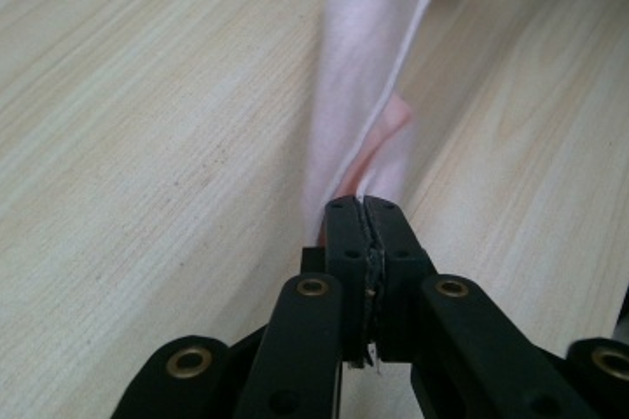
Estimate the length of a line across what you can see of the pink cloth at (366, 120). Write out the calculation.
Actual span ≈ 3.7 cm
Endpoints: (314, 114), (407, 126)
Apparent span = √((407 − 314)² + (126 − 114)²) = 94 px
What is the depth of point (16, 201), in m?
0.124
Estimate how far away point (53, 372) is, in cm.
10.9
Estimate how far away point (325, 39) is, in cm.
15.8
